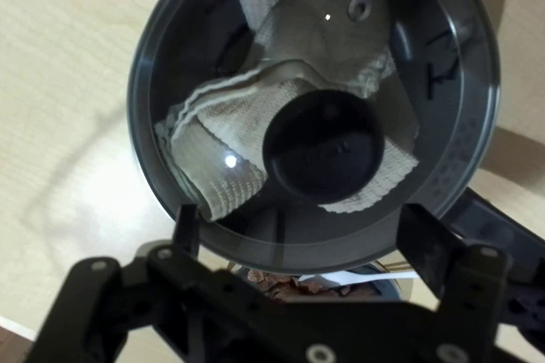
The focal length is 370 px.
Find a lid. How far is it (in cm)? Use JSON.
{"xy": [304, 150], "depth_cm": 18.1}
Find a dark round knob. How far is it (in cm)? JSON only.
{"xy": [324, 136], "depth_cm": 17.7}
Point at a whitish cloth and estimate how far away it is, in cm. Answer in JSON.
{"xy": [212, 129], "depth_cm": 23.1}
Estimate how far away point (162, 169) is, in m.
0.245
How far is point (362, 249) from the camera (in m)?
0.259
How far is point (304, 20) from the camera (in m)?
0.219
